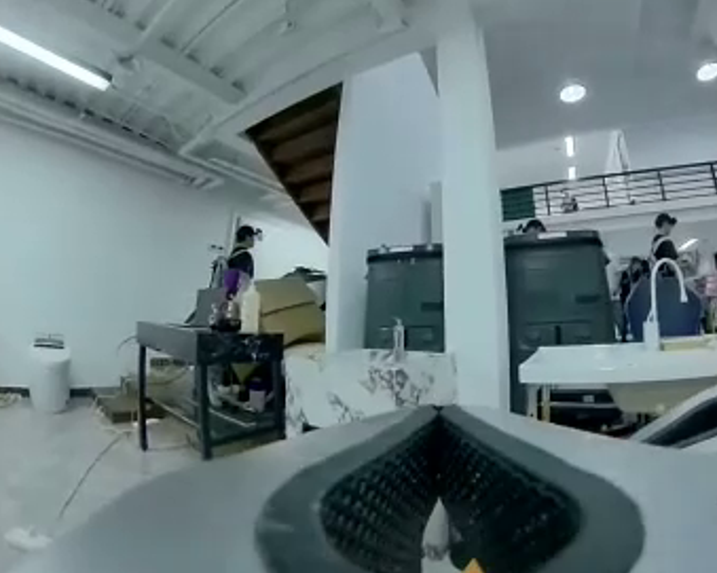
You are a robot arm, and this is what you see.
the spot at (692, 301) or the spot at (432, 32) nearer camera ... the spot at (692, 301)
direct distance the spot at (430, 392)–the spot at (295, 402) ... 45.7 cm
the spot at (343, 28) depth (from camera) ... 184.4 cm
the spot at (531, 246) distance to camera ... 134.7 cm
